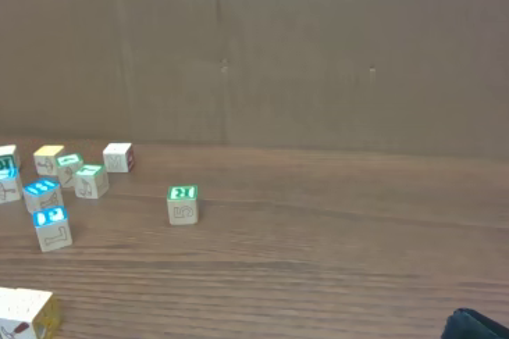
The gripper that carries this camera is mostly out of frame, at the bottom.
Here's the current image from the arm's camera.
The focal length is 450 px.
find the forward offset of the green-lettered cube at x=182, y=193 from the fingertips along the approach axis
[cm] 33.8
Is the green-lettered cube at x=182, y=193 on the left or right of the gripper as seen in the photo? left
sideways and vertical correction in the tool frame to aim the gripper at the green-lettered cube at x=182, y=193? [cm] 4.8 to the left, 14.8 down
